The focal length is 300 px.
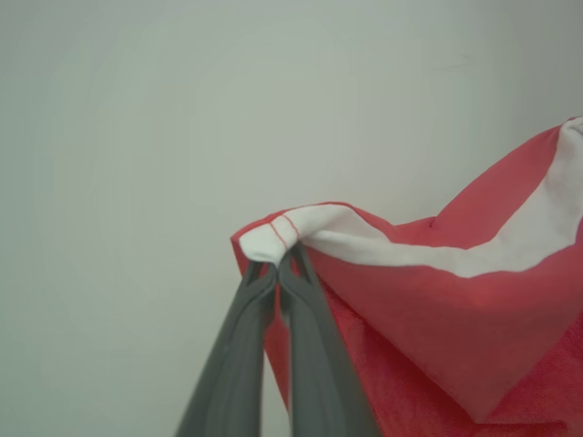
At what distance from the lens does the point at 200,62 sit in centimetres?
37.7

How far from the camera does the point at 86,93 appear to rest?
32.3 centimetres

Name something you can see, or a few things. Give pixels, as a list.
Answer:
- garment (467, 303)

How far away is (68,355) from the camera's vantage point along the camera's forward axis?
12.16 inches

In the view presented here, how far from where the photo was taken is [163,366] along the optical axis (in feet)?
1.147

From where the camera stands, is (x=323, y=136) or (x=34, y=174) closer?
(x=34, y=174)

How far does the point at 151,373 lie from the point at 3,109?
0.341 meters

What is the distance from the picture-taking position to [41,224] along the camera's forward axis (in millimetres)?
299

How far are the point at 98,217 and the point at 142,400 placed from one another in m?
0.230

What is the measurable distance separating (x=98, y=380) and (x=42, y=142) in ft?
0.906

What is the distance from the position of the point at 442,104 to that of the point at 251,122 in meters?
0.329

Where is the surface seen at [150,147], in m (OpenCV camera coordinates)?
(-0.169, -0.085, 0.350)

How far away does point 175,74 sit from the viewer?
1.205 feet

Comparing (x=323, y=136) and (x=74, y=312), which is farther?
(x=323, y=136)

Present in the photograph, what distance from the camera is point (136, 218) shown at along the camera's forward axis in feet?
1.105

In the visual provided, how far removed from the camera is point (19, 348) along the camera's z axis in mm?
290

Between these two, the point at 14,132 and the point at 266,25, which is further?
the point at 266,25

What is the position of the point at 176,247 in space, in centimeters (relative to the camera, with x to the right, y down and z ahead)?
(-14.1, 3.6, 35.5)
